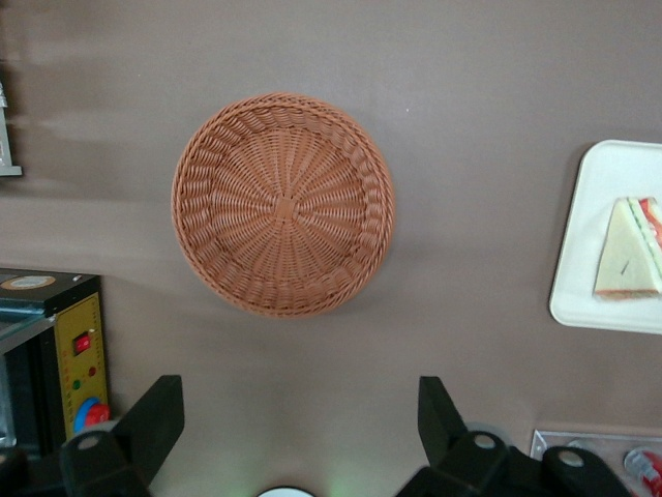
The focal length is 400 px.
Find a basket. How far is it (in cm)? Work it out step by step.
Location: (283, 206)
Opposite edges: (282, 93), (282, 316)
Apparent span = 316 - 93 = 223 px
True span ~ 28.8 cm
Depth = focal length * true span / apparent span = 400 * 28.8 / 223 = 51.7 cm
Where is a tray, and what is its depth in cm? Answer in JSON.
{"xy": [617, 170], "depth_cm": 54.4}
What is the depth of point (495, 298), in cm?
59.5
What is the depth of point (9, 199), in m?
0.587
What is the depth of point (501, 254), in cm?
57.9
